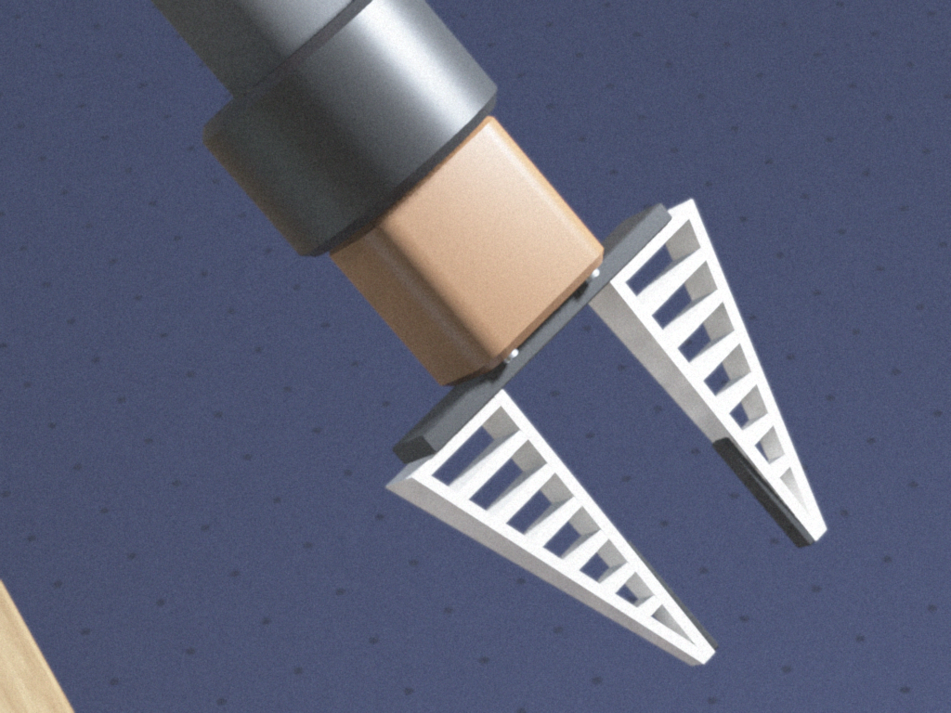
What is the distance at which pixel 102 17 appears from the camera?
2532 millimetres

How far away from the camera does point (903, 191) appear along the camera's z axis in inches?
88.39

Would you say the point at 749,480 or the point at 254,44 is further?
the point at 749,480

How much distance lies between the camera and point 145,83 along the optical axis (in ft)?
8.036

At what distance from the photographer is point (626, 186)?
7.486 feet

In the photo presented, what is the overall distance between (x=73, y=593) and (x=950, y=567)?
1.834ft

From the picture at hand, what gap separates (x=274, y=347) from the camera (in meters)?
2.169

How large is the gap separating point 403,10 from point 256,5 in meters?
0.038

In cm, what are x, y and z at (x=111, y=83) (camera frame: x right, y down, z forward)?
(-28.9, -21.7, 245.4)

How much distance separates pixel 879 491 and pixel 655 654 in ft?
0.667

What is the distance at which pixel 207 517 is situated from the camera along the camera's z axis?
80.09 inches

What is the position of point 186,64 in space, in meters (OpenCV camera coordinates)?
(-0.231, -0.233, 2.465)

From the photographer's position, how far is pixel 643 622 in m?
0.826

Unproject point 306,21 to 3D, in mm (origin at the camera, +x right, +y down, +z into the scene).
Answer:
(-44, -87, 799)

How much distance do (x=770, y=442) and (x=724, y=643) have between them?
1054mm

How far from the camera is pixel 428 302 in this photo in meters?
0.806

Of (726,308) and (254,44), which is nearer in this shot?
(254,44)

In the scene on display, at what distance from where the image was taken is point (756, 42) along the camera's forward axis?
241.5 centimetres

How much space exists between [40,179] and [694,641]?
158.9cm

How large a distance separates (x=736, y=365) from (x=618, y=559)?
68 mm
